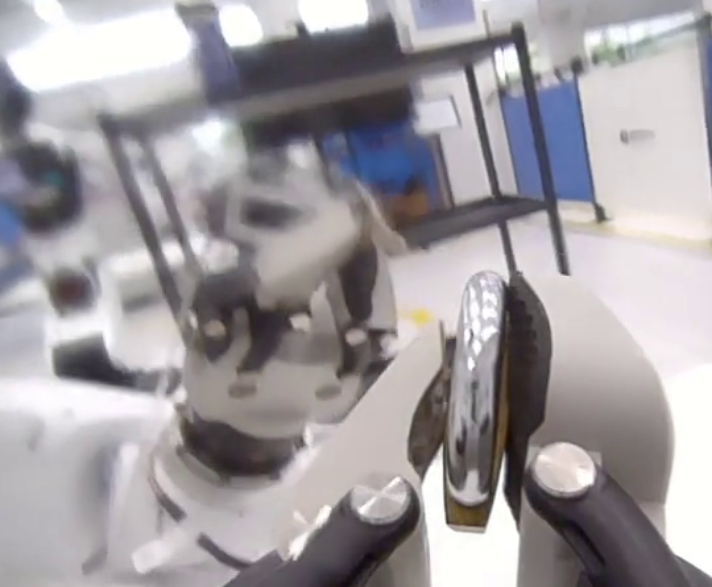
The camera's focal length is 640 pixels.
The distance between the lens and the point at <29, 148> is 2.4 m.
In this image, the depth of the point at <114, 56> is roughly 5.8 m.
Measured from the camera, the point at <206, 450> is 0.3 m away.
